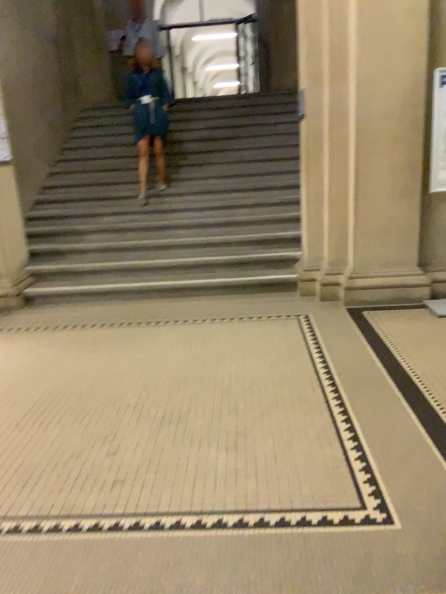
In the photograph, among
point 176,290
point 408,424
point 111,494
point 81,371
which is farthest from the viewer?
point 176,290

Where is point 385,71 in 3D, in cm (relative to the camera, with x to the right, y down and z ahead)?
(126, -169, 384)

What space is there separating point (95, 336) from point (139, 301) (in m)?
0.77

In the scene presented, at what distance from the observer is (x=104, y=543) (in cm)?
182

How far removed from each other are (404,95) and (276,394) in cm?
261

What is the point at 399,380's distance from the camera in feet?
9.53

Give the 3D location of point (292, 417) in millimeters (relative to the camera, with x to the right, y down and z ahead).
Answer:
(367, 661, 2582)

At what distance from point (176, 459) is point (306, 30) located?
350 cm

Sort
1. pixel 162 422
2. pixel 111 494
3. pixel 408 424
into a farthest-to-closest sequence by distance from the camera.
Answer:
pixel 162 422, pixel 408 424, pixel 111 494

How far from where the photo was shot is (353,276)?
4297 mm

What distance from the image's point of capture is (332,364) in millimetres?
3168

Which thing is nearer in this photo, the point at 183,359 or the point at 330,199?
the point at 183,359

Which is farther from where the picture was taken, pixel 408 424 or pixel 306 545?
pixel 408 424

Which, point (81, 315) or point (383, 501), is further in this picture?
point (81, 315)

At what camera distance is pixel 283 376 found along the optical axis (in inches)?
121

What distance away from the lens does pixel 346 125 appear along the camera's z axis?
4094 millimetres

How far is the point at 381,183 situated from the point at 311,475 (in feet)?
8.97

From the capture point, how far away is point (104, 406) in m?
2.83

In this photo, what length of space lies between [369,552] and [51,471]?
4.58 feet

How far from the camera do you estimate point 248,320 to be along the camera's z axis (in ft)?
13.3

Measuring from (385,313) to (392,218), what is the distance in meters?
0.81

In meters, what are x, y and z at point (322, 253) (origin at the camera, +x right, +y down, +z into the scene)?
(0.91, -0.34, 4.47)

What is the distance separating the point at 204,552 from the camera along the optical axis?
1754 millimetres
